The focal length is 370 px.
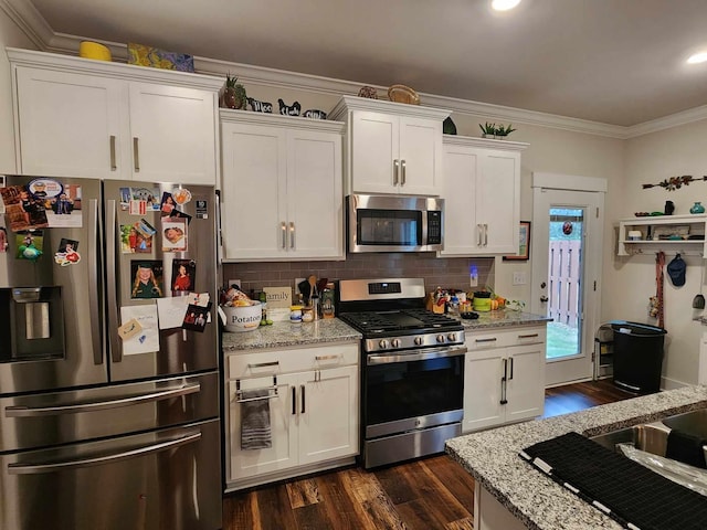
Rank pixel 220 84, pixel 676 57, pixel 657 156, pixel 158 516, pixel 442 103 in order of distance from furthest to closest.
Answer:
pixel 657 156, pixel 442 103, pixel 676 57, pixel 220 84, pixel 158 516

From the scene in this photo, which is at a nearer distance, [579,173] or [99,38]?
[99,38]

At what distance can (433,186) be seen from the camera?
9.32 ft

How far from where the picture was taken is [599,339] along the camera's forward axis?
13.5 ft

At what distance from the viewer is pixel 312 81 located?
286 cm

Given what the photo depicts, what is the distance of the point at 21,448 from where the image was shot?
1.62 metres

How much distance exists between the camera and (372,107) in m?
2.61

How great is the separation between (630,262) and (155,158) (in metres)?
4.68

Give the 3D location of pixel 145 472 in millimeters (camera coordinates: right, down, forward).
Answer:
(-1001, 996, 1782)

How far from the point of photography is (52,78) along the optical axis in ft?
6.19

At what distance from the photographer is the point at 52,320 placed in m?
1.65

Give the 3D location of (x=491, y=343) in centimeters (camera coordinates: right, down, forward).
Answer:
(104, 60, 280)

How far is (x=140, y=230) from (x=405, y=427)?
201cm

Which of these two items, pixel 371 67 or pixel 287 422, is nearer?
pixel 287 422

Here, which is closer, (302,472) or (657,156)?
(302,472)

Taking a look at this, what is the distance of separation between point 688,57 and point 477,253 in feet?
6.27

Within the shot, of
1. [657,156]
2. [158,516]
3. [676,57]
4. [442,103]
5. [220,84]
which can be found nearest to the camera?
[158,516]

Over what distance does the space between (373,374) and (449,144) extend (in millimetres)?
1881

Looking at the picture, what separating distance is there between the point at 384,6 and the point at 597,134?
3196 millimetres

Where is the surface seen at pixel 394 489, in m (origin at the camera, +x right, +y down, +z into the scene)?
(0.26, 1.39, 2.30)

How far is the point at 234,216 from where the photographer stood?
2.42 meters

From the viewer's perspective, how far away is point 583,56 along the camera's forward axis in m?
2.53

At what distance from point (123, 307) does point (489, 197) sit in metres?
2.74
